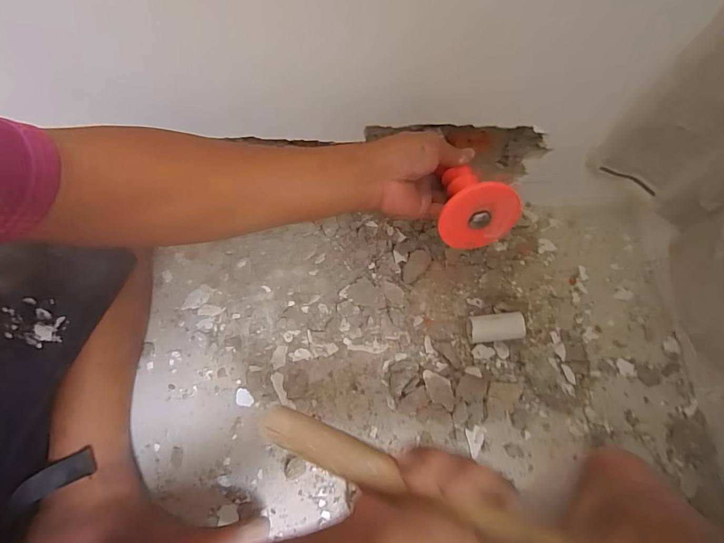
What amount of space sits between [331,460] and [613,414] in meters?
0.36

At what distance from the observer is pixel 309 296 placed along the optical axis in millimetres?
541

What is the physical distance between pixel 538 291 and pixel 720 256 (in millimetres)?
185

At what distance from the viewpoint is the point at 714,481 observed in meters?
0.42

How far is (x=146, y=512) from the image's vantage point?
1.303 ft

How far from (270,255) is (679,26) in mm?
500

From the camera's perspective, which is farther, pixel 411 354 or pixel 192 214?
pixel 411 354

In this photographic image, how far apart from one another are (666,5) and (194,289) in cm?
58.7

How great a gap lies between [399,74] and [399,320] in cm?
28.2

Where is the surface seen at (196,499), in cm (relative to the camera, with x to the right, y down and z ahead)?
(-17.9, 24.7, 44.1)

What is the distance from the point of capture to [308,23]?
371 mm

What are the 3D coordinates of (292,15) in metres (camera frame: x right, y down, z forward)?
(-0.062, -0.228, 0.362)

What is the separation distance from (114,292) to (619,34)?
1.876ft

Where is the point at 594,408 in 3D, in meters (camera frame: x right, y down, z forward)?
(0.266, 0.157, 0.465)

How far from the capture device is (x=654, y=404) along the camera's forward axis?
1.524 feet

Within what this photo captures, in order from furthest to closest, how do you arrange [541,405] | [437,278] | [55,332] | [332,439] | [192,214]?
[437,278], [541,405], [55,332], [192,214], [332,439]

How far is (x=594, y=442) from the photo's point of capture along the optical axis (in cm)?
44.8

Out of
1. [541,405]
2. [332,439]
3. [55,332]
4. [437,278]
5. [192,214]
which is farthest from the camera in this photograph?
[437,278]

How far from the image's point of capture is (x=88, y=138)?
0.29 metres

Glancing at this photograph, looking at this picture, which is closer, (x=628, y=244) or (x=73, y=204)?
(x=73, y=204)

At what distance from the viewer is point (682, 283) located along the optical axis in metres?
0.45

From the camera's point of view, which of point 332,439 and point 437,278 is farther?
point 437,278

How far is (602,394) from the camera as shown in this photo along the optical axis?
472mm
